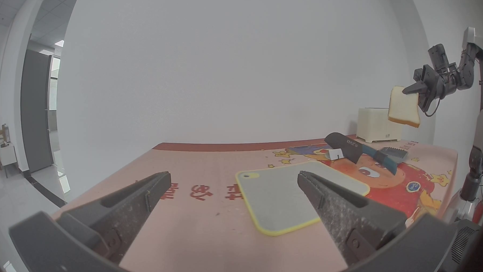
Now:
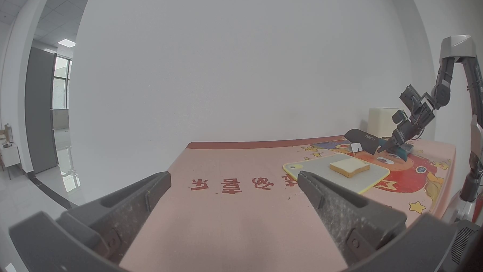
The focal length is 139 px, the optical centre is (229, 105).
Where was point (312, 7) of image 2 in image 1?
[293, 0]
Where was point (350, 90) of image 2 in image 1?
[337, 88]
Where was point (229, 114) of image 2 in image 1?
[198, 114]
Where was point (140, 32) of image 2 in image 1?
[117, 34]
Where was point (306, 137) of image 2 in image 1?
[284, 139]
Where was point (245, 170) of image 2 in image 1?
[192, 175]
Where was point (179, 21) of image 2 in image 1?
[152, 21]
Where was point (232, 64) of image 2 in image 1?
[202, 63]
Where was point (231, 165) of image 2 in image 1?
[182, 169]
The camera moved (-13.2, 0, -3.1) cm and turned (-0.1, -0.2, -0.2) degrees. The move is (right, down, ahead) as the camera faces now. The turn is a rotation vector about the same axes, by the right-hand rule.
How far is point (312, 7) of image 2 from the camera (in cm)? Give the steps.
Match in image 1: (293, 0)
Lens distortion: too large to triangulate
Estimated depth ≈ 65.1 cm
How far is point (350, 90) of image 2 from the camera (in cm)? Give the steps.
Match in image 1: (337, 88)
Lens distortion: too large to triangulate
Estimated depth ≈ 66.5 cm
